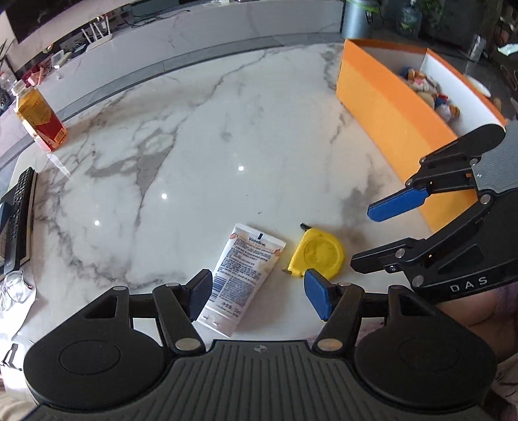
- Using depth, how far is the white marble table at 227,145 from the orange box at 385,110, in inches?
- 8in
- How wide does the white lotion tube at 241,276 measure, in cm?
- 4cm
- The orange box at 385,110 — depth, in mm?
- 258mm
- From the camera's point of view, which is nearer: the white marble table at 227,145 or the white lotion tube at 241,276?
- The white lotion tube
